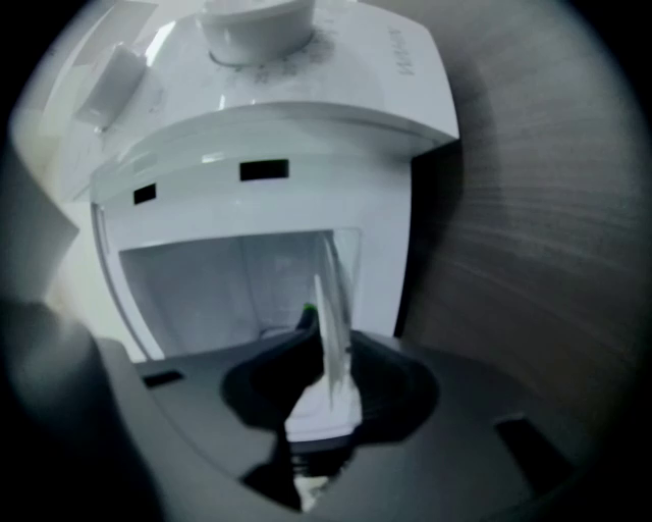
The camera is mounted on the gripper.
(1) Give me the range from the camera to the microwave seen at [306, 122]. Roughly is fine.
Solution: 50 millimetres
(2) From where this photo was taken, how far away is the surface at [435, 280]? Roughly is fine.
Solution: 88 millimetres
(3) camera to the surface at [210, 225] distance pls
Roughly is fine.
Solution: 68 millimetres
